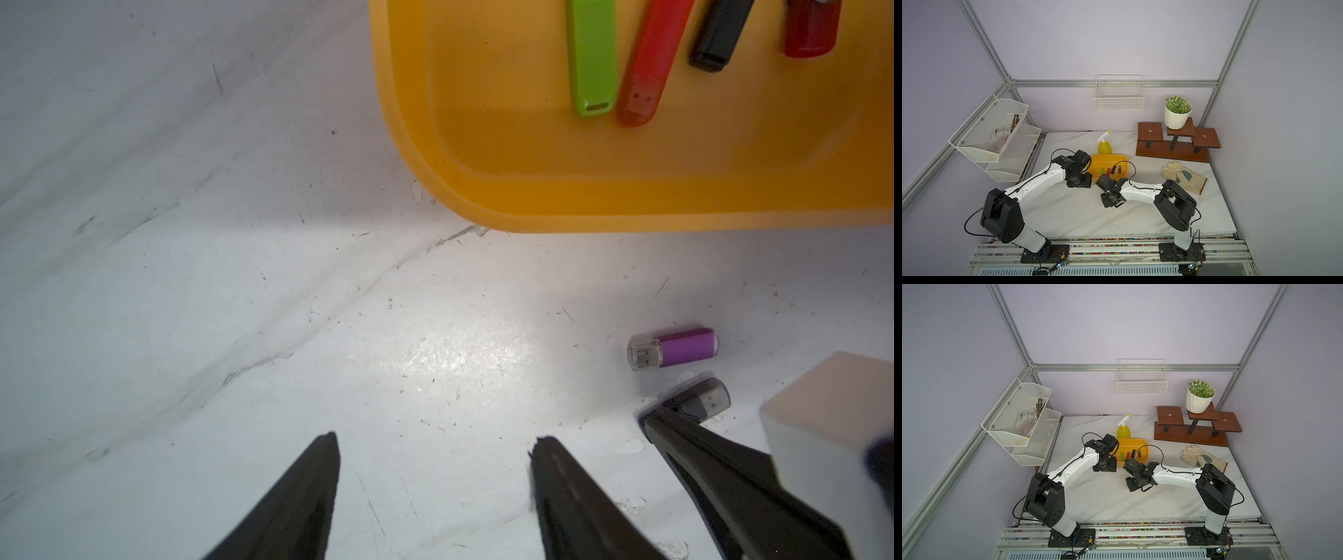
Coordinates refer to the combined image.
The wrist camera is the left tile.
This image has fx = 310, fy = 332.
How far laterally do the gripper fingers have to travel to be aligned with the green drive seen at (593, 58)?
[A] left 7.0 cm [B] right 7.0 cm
B
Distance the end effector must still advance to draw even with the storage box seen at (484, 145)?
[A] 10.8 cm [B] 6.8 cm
A
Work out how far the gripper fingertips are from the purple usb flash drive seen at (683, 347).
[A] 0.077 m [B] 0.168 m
B
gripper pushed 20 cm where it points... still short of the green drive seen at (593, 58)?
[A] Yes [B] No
B
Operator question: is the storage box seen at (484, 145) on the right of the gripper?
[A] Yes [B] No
A
